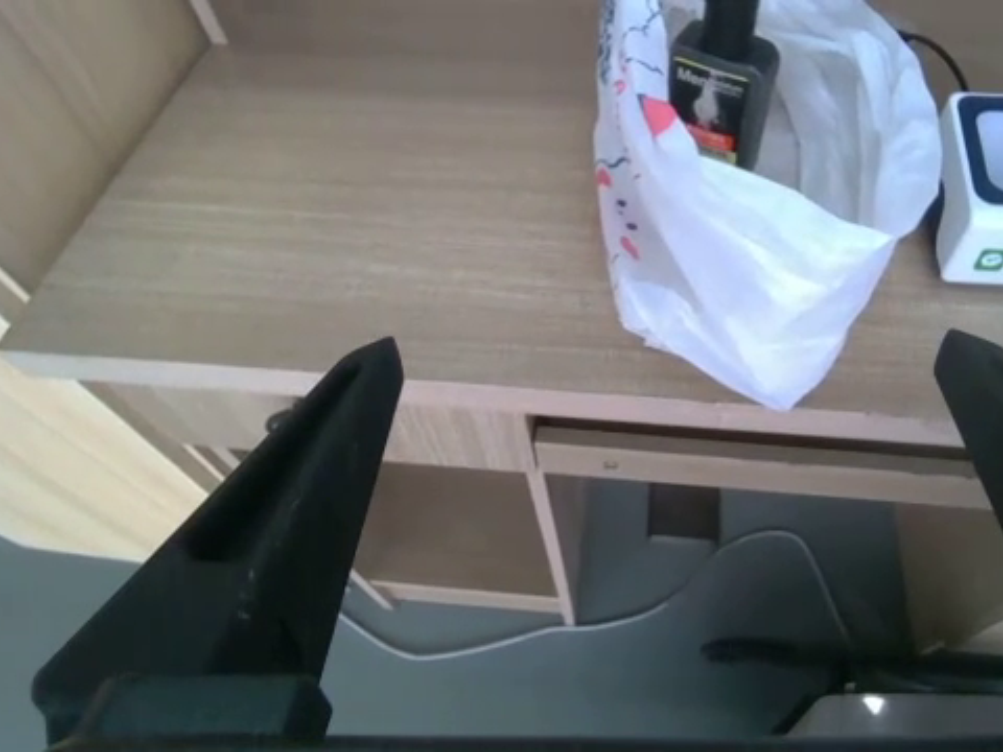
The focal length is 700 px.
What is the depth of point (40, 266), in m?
0.450
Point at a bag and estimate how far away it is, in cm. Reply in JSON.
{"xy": [770, 209], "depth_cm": 28.6}
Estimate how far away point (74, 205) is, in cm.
46.7
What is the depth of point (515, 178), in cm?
46.7
